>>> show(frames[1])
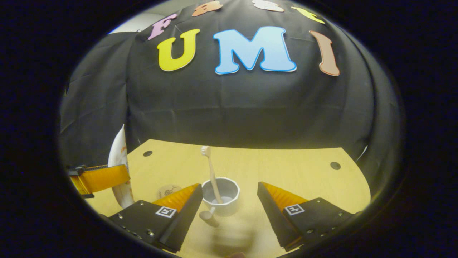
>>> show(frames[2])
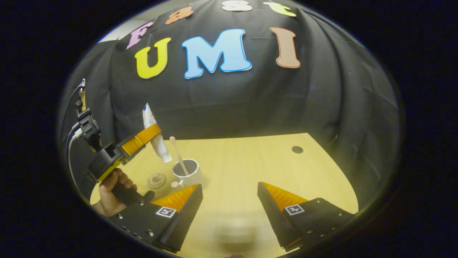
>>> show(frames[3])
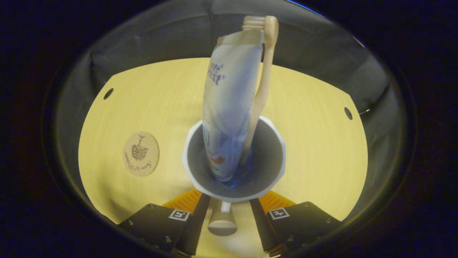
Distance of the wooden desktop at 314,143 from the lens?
19.1 cm
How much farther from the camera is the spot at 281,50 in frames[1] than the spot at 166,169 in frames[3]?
18.3 cm
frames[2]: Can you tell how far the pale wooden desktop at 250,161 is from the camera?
42.1 cm
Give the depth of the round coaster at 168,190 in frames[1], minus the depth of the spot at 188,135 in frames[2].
-41.0 cm
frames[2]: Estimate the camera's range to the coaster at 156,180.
33.3 cm
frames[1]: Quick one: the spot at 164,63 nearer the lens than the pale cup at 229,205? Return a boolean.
false
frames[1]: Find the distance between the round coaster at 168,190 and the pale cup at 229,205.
21.6 cm
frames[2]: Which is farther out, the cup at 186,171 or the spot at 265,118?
the spot at 265,118
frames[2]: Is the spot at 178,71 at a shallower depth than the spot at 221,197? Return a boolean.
false
